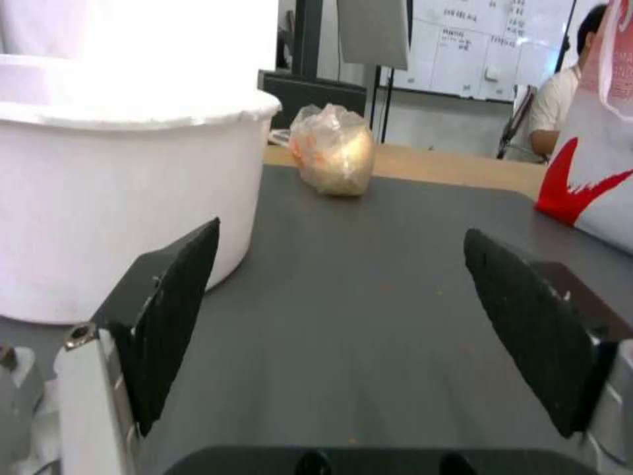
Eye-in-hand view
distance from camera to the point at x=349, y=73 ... 110 inches
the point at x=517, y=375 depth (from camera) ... 7 inches
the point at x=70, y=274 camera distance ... 6 inches
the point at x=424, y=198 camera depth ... 17 inches
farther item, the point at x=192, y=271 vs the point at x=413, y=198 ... the point at x=413, y=198
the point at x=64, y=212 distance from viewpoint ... 5 inches
